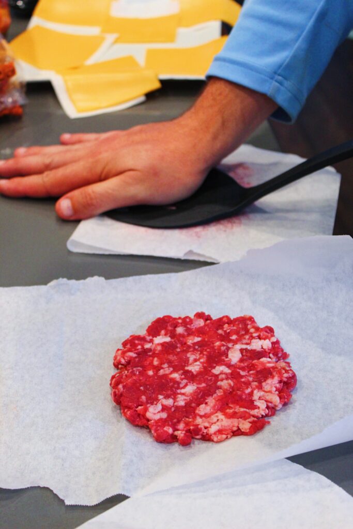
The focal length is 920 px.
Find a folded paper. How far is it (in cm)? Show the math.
Location: (232, 232)
Opposite edges: (71, 250), (338, 189)
Size in pixels = √((338 - 71)² + (250 - 189)²) = 274 px
Physical size ≈ 23.2 cm
Depth = focal length · physical size / size in pixels = 920 · 23.2 / 274 = 77.9 cm
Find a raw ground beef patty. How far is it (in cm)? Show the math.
Location: (201, 377)
Opposite edges: (110, 383), (294, 374)
Size in pixels = √((294 - 110)² + (383 - 374)²) = 184 px
Physical size ≈ 12.7 cm
Depth = focal length · physical size / size in pixels = 920 · 12.7 / 184 = 63.5 cm
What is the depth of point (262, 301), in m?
0.700
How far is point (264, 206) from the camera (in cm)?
81.0
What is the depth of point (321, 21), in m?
0.764
